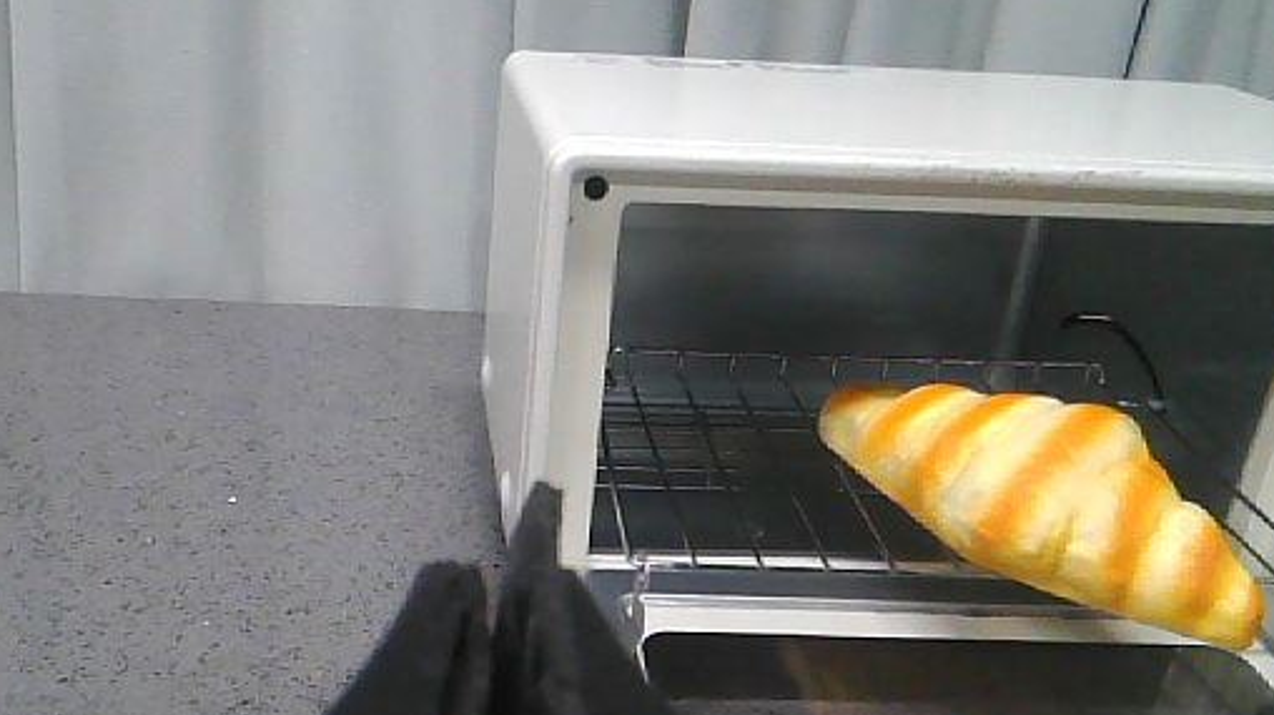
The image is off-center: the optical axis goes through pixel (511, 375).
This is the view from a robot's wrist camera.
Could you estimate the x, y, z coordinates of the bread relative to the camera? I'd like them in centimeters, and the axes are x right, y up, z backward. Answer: 17.3, -3.8, -40.1
